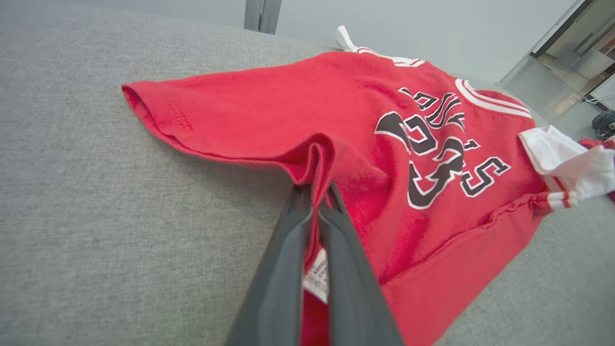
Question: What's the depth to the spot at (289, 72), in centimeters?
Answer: About 22.3 cm.

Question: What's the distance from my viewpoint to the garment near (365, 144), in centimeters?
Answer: About 18.9 cm.

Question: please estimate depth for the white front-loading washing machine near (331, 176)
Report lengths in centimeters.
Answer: Not in the image.

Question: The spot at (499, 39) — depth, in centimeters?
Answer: About 75.8 cm.

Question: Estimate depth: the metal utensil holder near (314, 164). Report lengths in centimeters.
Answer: Not found.

